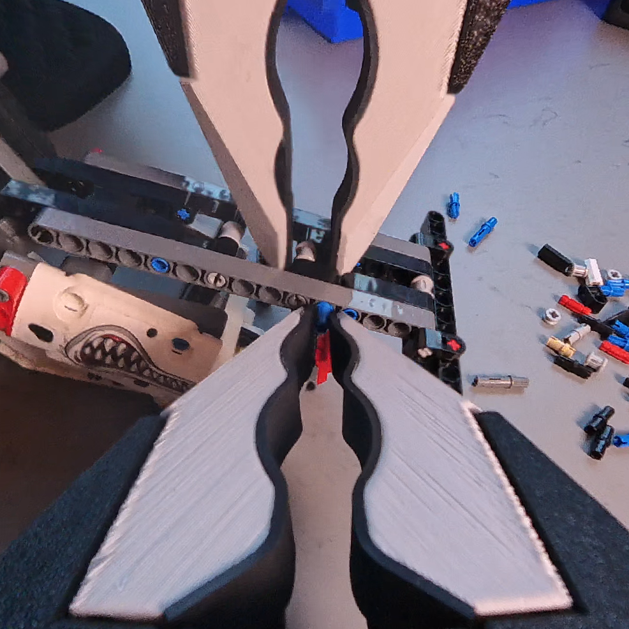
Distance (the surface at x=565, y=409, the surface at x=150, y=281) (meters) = 0.18
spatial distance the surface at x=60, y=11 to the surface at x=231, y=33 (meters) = 0.29
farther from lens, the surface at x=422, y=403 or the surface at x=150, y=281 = surface at x=150, y=281
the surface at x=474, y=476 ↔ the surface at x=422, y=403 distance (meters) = 0.02
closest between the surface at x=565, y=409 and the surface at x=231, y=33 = surface at x=231, y=33
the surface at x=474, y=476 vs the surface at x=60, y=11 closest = surface at x=474, y=476
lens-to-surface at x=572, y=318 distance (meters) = 0.25
